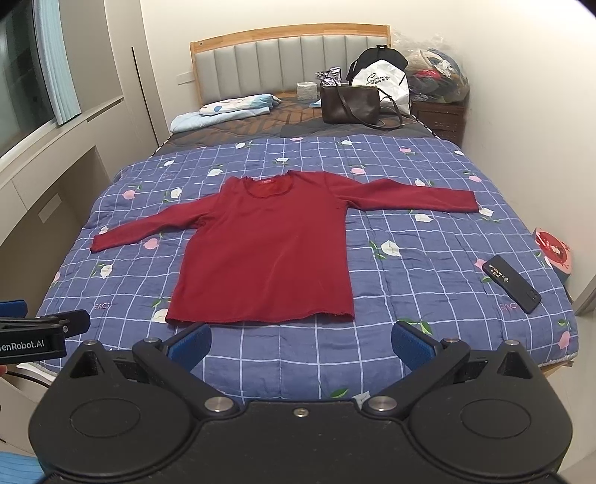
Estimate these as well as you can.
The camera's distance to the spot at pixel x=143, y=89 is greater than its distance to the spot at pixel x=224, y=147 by 0.60 m.
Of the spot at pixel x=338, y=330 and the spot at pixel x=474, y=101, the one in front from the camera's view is the spot at pixel x=338, y=330.
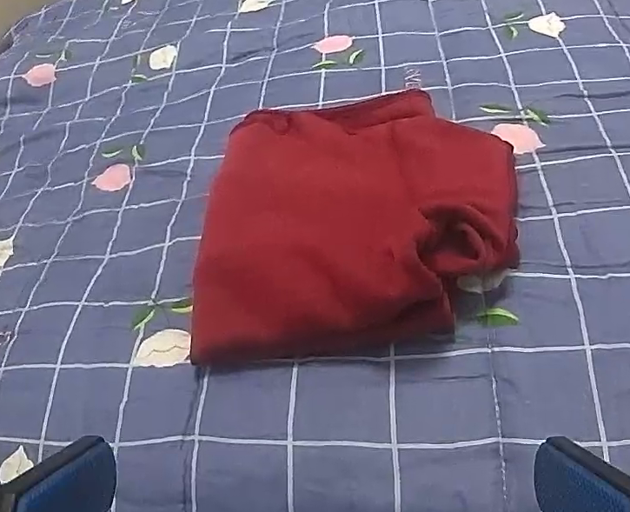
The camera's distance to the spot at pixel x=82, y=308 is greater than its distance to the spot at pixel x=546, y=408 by 0.16 m.
